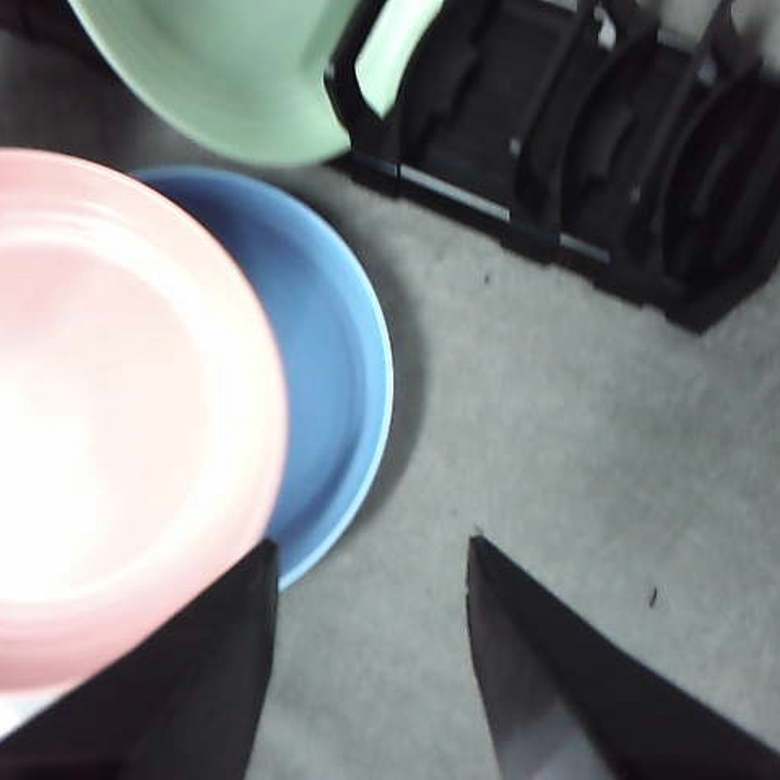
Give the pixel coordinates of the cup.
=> I can't see the cup here.
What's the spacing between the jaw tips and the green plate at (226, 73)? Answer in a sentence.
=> The gap from the gripper tips to the green plate at (226, 73) is around 24 centimeters.
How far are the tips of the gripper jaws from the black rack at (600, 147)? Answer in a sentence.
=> Right now, the black rack at (600, 147) is 27 centimeters from the gripper tips.
